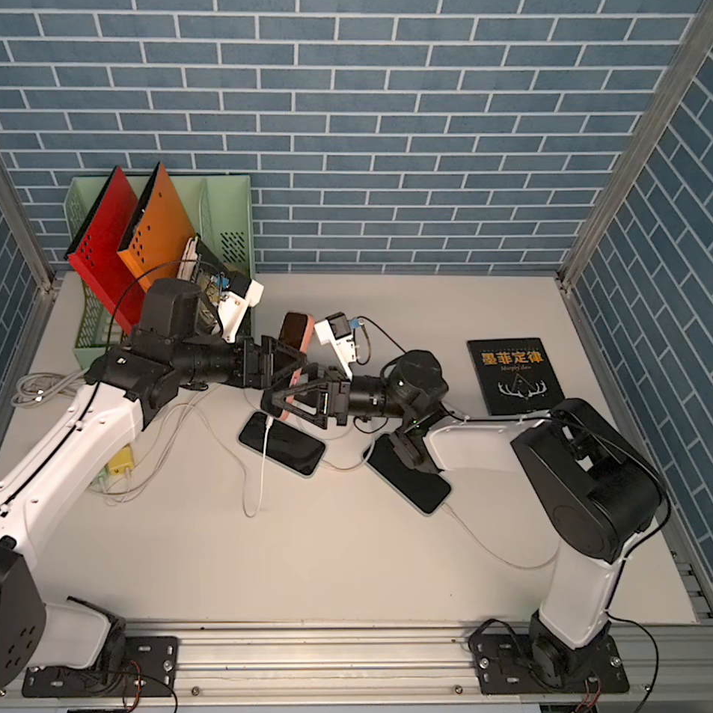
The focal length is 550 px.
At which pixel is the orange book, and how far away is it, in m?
(159, 230), 0.903 m
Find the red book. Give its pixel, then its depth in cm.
(113, 226), 87.8 cm
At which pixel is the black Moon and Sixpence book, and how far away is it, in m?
(212, 272), 0.999 m
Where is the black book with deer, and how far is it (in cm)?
(513, 374), 105.5 cm
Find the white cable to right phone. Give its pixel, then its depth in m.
(444, 503), 0.898 m
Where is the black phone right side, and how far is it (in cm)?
(427, 489), 90.8 cm
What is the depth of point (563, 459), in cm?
51.7
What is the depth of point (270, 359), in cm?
68.3
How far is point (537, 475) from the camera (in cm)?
52.4
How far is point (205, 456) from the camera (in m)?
0.952
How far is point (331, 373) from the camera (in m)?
0.717
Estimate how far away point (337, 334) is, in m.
0.750
